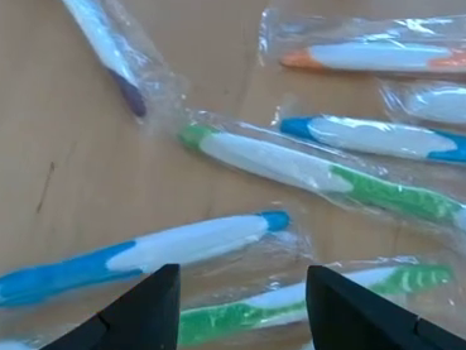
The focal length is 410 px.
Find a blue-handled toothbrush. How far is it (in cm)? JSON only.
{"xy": [395, 139], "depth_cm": 16.6}
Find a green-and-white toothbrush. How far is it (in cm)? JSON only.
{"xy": [269, 308], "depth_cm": 14.4}
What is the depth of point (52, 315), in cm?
14.3
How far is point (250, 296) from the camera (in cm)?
14.9
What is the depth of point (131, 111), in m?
0.17
